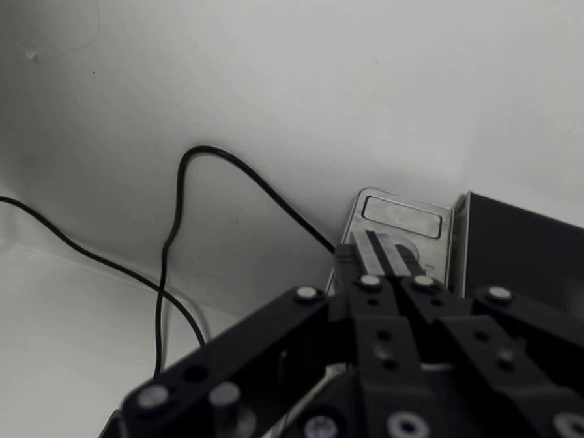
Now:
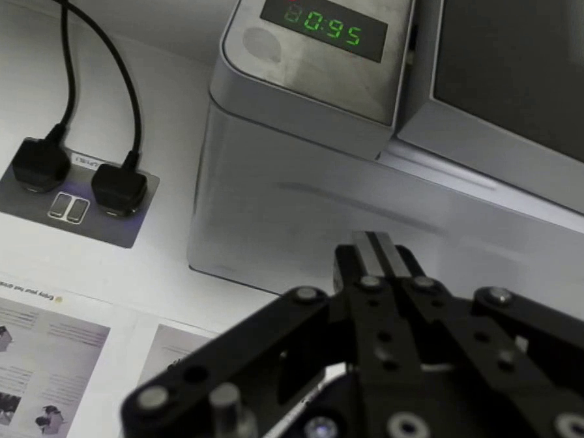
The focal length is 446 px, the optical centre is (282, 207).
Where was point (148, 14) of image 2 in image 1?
[228, 294]
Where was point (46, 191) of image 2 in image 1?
out of view
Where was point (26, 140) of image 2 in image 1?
[115, 417]
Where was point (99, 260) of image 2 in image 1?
out of view
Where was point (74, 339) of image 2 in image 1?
out of view
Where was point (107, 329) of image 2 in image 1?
out of view
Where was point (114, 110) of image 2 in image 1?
hidden
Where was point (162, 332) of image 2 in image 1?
out of view
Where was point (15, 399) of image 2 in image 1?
out of view
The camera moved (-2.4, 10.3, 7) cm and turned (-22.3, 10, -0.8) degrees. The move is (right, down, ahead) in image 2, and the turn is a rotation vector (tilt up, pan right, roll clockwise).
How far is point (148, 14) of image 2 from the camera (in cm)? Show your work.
In image 1: (228, 294)
Lens distortion: small
Corrected for the turn = (228, 294) rotated by (22.3, -10, 0.8) degrees = (145, 116)
Shift in y = 116 - 14 = 102 px
Pixels from centre = 116 - 207 = -91 px
Depth = (focal length * move down - pixels from centre * move ahead) / shift = (446 * 10.3 - (-91) * 7) / 102 = (4593.8 - (-637)) / 102 = 5230.8 / 102 = 51.3 cm
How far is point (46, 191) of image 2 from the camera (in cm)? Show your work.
In image 1: out of view, so can't triangulate
Estimated depth ~ 46.2 cm
